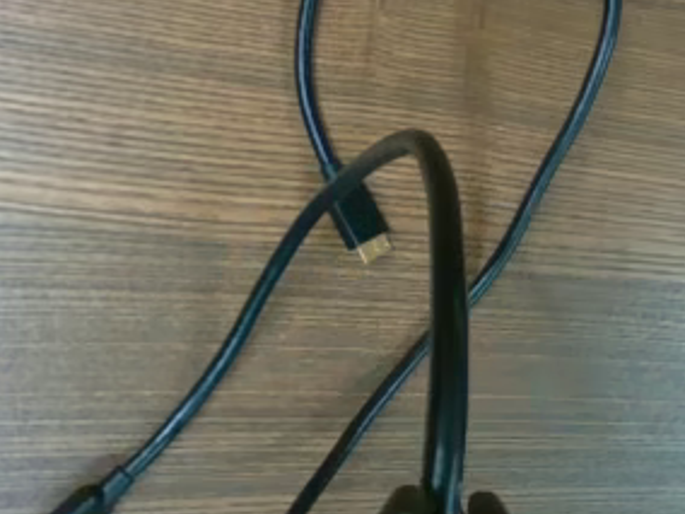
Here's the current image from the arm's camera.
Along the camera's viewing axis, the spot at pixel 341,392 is 27 centimetres out.
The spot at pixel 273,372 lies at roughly 26 centimetres from the camera.
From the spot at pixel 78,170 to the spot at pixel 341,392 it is 11 centimetres.
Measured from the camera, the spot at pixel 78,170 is 25 centimetres away.
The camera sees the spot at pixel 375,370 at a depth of 27 centimetres.
